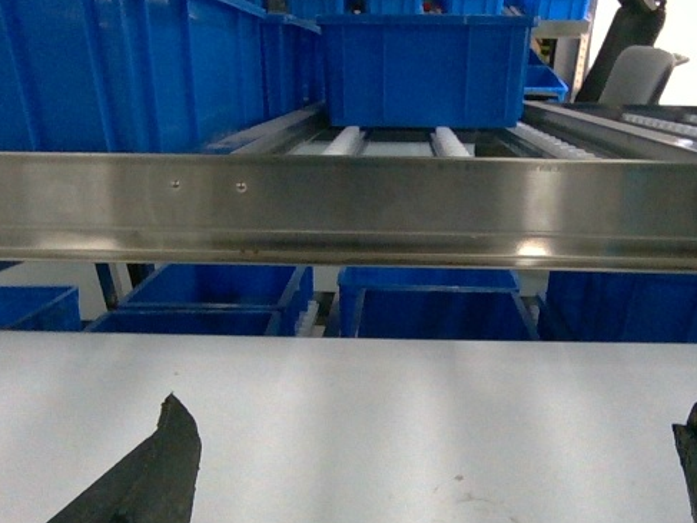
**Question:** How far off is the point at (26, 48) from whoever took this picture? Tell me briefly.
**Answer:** Depth: 504 millimeters.

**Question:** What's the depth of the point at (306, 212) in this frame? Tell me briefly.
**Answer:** Maybe 519 millimeters.

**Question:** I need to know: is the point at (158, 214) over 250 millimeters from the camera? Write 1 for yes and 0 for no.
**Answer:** 1

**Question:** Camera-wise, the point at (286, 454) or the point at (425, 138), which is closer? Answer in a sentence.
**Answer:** The point at (286, 454) is in front.

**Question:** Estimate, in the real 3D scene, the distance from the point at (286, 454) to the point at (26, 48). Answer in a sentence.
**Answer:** The distance is about 391 millimeters.

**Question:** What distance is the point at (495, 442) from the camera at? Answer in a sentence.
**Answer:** Its depth is about 440 millimeters.

